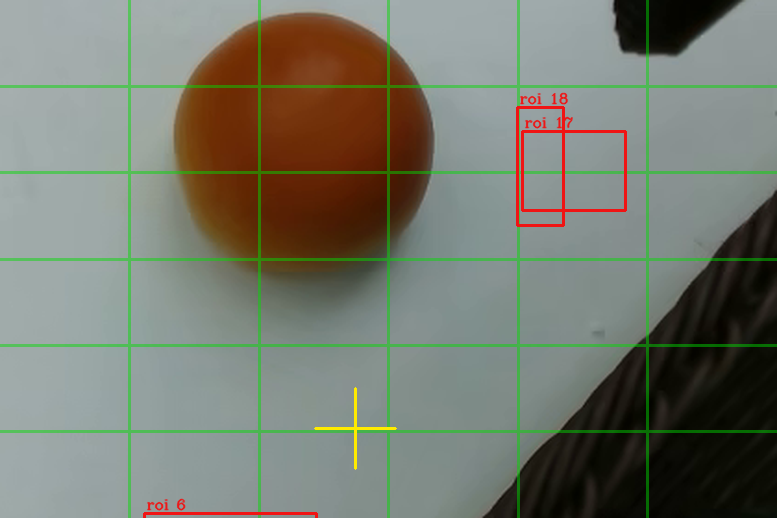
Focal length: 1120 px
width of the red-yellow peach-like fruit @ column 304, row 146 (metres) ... 0.06
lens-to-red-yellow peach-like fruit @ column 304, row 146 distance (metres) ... 0.27
